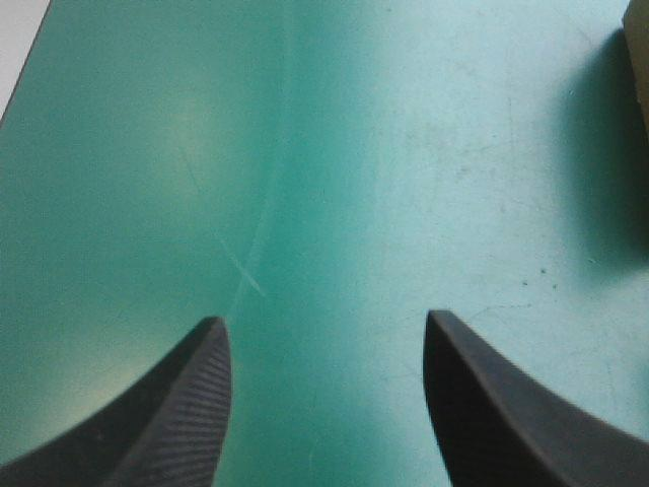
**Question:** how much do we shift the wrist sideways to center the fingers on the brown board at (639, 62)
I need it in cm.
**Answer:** Right: 21.0 cm

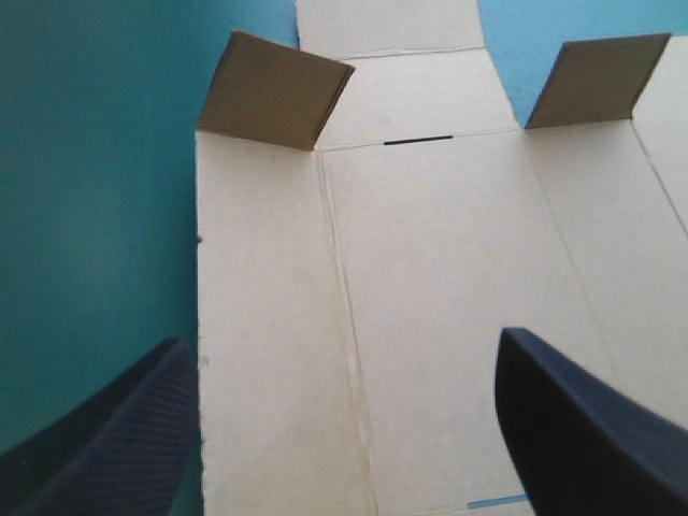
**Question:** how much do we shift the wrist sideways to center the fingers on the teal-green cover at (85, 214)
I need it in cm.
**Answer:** Left: 19.1 cm

